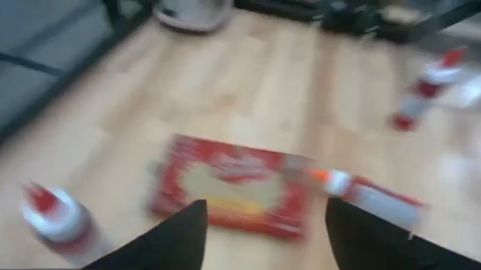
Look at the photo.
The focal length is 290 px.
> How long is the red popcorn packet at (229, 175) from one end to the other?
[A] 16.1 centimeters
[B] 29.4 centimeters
A
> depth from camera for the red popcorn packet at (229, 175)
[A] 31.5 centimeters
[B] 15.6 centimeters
A
